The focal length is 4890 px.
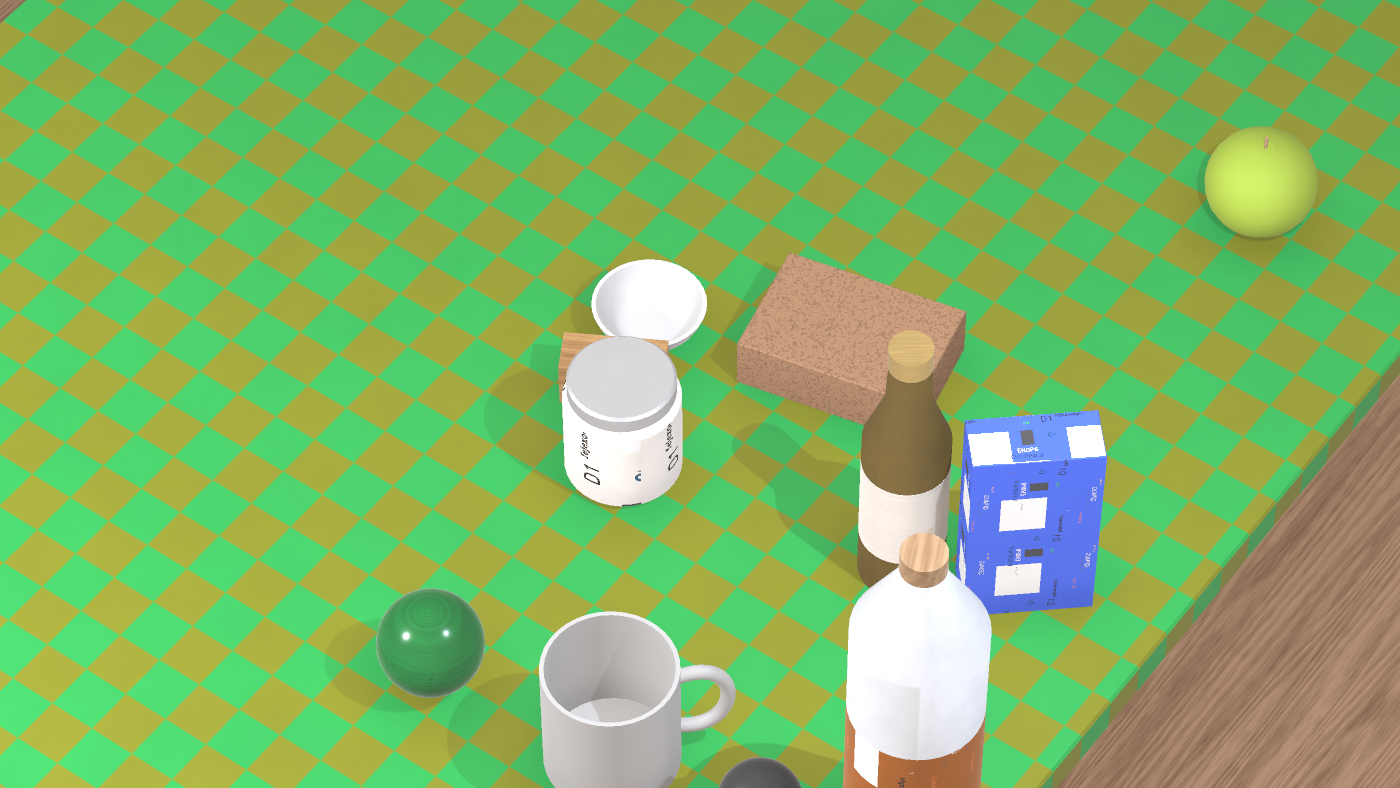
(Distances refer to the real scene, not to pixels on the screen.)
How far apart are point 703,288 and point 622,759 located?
0.429m

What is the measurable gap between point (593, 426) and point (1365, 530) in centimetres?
114.3

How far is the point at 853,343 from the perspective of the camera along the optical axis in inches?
133.75

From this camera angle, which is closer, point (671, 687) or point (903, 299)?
point (671, 687)

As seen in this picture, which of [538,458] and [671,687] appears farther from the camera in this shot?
[538,458]

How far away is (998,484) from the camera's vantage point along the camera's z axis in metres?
3.192

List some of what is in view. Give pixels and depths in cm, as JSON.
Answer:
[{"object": "jar", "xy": [622, 421], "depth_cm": 328.8}]

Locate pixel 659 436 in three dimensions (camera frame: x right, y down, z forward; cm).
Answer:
(-2.7, 2.9, 330.9)

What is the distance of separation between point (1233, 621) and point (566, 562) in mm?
1008

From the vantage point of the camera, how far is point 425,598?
322.5cm

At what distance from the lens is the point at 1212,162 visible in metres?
3.487

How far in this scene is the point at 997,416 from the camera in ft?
11.191

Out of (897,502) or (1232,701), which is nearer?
(897,502)

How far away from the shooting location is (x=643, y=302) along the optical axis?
3472 millimetres

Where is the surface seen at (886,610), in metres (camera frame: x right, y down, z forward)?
(0.113, 0.132, 2.972)

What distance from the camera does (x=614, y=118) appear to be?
3.589 meters

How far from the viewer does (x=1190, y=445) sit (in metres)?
3.394

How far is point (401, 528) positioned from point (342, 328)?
18.5 cm
